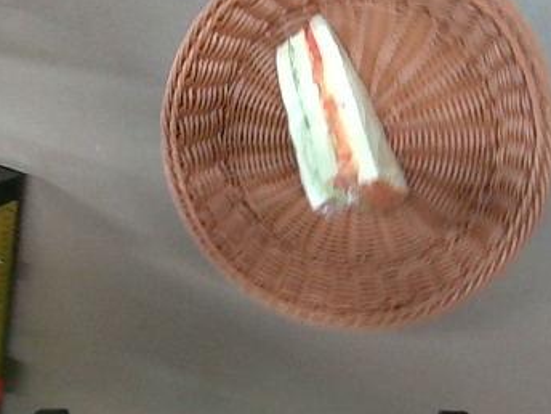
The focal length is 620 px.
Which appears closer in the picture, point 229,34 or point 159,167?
point 229,34

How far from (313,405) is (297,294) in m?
0.14

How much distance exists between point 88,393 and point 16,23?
1.194 ft

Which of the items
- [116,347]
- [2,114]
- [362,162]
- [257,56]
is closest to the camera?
[362,162]

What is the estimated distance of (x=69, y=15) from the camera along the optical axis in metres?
0.54

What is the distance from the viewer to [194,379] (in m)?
0.61

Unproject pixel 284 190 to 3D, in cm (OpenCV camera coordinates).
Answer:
(0.8, -1.4, 52.4)

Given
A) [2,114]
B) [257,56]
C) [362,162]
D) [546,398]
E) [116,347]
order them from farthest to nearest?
[116,347], [2,114], [546,398], [257,56], [362,162]

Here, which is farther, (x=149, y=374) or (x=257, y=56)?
(x=149, y=374)

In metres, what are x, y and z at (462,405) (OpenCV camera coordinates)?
(0.170, 0.180, 0.553)

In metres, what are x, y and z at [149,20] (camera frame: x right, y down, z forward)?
(-0.103, -0.154, 0.521)

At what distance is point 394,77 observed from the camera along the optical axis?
1.546 feet

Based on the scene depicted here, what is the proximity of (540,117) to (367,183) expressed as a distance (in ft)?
0.45

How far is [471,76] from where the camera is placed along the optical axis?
0.46 meters

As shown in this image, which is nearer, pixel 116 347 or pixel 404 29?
pixel 404 29

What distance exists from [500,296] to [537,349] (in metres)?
0.06

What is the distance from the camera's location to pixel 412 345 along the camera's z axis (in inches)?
21.58

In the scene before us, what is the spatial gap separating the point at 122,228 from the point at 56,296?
10.6cm

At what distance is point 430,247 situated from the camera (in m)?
0.50

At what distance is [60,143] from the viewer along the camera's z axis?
1.872ft

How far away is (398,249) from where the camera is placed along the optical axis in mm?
512

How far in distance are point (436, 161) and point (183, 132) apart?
0.20 m

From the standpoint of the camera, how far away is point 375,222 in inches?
20.23
